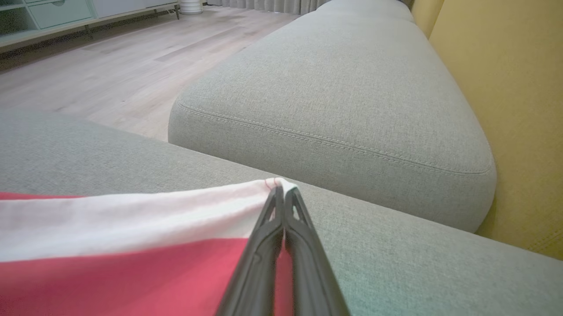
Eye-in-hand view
How far away from the viewer does the spot at pixel (x=418, y=138) sit?

~300 mm

Which of the spot at pixel (x=505, y=130) or the spot at pixel (x=367, y=269) is the shorter distance from the camera?

the spot at pixel (x=367, y=269)

Give me the difference in range between the spot at pixel (x=198, y=181) and the spot at pixel (x=322, y=225), the first being farther.

~32 mm

What's the camera depth reading for the spot at pixel (x=414, y=116)?

~323 mm

Straight-line distance, the spot at pixel (x=418, y=138) to the spot at pixel (x=322, y=225)?

~229 mm

